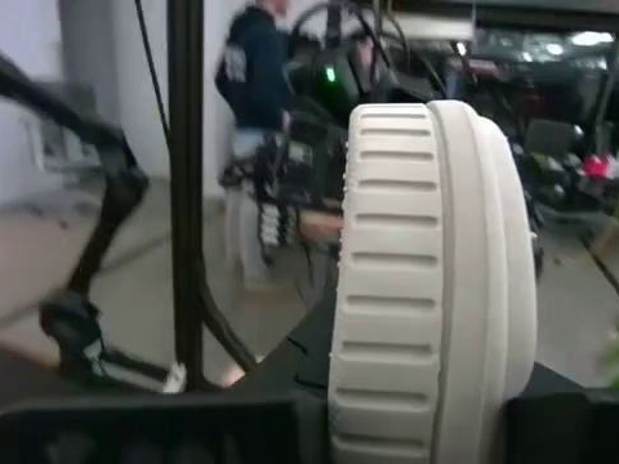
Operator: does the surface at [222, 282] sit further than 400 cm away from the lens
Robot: Nope.
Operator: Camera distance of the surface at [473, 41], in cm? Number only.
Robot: 454
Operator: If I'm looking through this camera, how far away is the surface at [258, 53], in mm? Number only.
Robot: 2351
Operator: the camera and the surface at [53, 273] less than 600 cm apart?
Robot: Yep.
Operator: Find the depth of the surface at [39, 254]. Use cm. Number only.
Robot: 312
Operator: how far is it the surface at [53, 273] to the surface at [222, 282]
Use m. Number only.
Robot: 1.10
